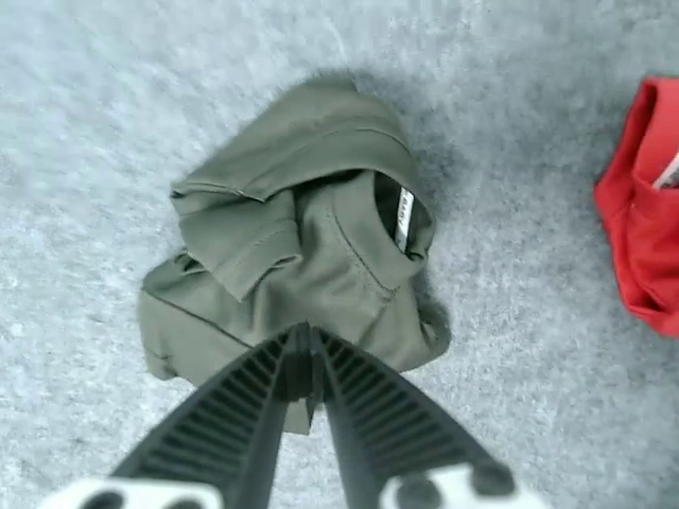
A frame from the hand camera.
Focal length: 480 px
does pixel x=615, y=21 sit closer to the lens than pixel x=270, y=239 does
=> no
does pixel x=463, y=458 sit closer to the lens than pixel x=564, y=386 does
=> yes
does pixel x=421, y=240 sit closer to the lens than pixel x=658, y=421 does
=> yes
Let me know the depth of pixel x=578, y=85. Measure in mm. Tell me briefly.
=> Depth: 231 mm.
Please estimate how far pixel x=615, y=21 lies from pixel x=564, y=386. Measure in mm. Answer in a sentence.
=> I'd say 180 mm.
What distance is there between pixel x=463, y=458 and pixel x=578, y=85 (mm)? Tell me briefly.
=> Approximately 211 mm.
